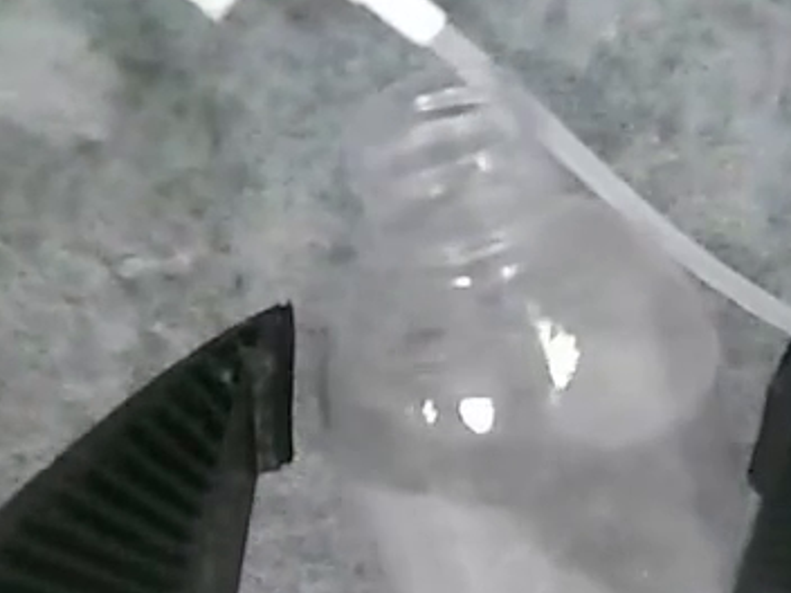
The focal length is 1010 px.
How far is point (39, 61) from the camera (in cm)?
11.8
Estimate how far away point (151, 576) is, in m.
0.09
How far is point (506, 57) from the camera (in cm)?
11.5
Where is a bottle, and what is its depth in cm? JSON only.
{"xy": [524, 434], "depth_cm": 13.8}
